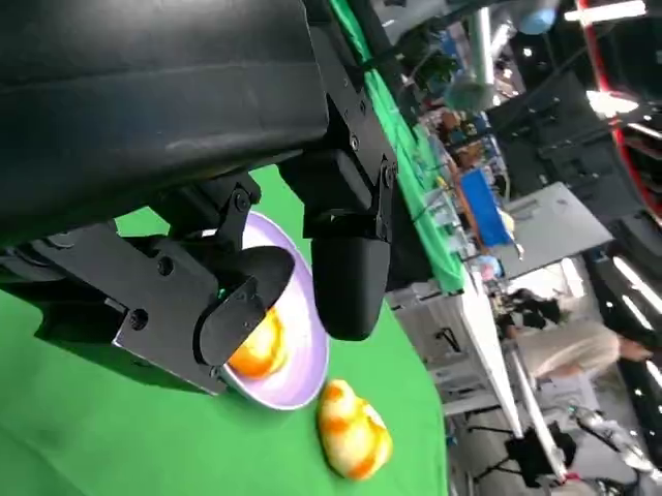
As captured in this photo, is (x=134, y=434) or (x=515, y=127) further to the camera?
(x=515, y=127)

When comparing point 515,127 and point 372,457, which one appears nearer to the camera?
point 372,457

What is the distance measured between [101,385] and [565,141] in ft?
8.31

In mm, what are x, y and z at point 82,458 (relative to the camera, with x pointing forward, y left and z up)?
(211, 133, -110)

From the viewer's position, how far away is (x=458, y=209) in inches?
47.01

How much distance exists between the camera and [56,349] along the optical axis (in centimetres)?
22.1

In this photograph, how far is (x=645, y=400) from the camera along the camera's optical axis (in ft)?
12.81

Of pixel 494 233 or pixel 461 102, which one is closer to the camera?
pixel 494 233

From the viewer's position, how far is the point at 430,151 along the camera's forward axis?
1.59 meters

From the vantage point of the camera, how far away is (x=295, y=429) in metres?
0.38

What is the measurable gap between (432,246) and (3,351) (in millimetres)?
1042

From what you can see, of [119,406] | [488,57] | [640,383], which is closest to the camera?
[119,406]

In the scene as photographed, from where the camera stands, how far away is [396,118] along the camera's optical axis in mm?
1186

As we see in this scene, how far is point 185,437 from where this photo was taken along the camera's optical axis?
0.27 metres

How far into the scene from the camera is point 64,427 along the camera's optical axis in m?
0.21

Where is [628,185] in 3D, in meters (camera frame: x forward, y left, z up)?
(2.066, -1.496, 0.330)

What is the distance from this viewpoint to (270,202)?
50.8 cm

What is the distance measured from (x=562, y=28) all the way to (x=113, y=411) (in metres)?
6.14

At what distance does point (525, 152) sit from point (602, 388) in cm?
307.4

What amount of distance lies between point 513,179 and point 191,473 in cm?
246.9

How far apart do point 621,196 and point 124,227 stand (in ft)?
7.93

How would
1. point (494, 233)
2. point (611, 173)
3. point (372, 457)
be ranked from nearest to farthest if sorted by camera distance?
1. point (372, 457)
2. point (494, 233)
3. point (611, 173)

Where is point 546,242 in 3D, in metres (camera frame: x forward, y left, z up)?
(1.464, -0.758, 0.026)
